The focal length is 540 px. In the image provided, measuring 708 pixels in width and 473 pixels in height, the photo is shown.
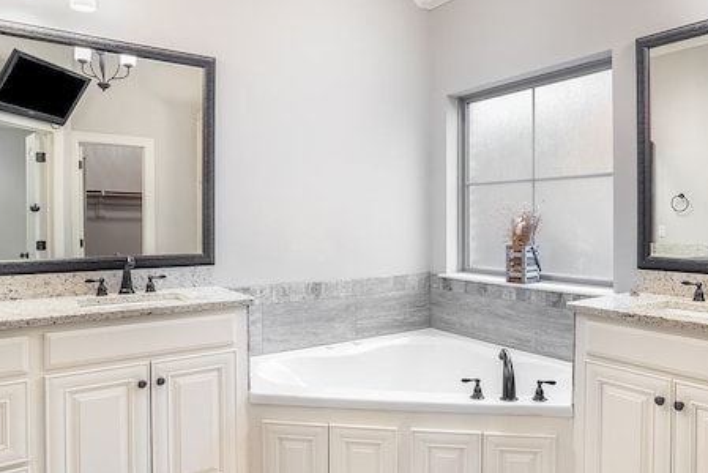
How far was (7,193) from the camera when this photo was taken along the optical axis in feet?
7.74

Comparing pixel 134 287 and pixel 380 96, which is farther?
pixel 380 96

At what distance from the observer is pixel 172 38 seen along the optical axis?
2.72 metres

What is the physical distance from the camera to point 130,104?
2628 millimetres

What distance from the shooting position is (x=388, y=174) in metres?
3.38

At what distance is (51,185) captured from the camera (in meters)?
2.45

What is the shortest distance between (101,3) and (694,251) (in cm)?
287

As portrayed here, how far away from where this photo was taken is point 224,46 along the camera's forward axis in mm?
2845

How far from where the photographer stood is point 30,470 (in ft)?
6.41

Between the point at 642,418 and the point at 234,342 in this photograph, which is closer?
the point at 642,418

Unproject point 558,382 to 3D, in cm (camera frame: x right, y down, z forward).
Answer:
(97, 69, 246)

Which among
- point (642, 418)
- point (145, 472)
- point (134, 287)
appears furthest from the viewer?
point (134, 287)

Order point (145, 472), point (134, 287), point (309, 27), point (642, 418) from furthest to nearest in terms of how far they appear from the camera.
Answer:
1. point (309, 27)
2. point (134, 287)
3. point (145, 472)
4. point (642, 418)

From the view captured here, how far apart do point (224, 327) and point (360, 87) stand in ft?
5.60

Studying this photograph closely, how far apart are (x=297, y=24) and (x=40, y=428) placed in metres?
2.27

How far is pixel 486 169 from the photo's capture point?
3.39 m

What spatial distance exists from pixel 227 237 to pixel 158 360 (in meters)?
0.85

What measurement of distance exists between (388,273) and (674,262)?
5.39 ft

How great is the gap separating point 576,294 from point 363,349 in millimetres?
1204

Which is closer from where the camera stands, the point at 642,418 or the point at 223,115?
the point at 642,418

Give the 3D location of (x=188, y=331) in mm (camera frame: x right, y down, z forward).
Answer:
(-652, 381, 2211)

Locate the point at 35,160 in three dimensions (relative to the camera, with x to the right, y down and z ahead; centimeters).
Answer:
(-134, -32, 241)

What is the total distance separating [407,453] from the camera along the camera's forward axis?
2.17 meters
